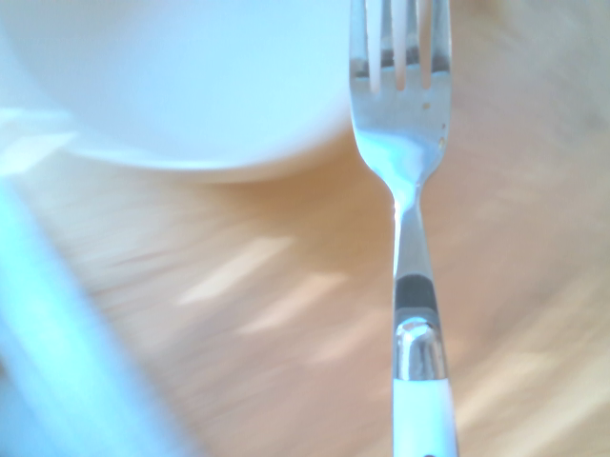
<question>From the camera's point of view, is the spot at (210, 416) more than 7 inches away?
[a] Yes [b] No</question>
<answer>a</answer>
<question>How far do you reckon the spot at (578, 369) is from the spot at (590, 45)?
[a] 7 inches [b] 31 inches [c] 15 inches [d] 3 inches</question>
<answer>a</answer>
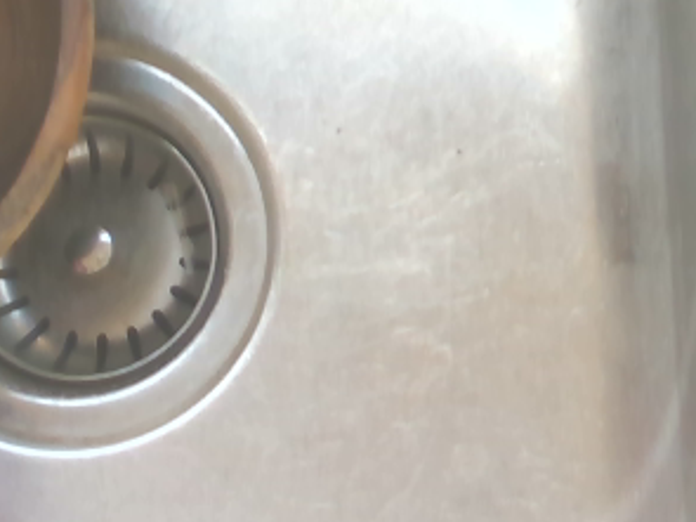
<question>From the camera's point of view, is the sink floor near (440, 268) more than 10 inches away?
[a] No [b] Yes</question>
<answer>b</answer>
